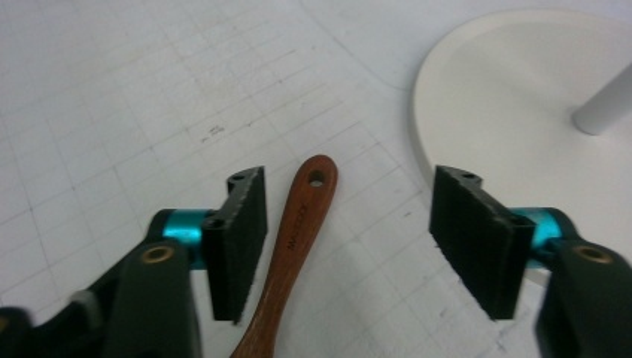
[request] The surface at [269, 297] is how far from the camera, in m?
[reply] around 0.152 metres
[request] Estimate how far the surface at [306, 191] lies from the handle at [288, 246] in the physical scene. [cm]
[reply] around 3.1 centimetres
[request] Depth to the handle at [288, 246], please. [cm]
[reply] around 16.2 centimetres
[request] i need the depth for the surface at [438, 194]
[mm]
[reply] around 103 millimetres
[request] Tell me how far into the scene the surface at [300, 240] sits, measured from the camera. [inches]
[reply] around 6.4 inches
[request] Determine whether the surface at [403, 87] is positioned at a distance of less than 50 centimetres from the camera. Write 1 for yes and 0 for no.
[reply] 1
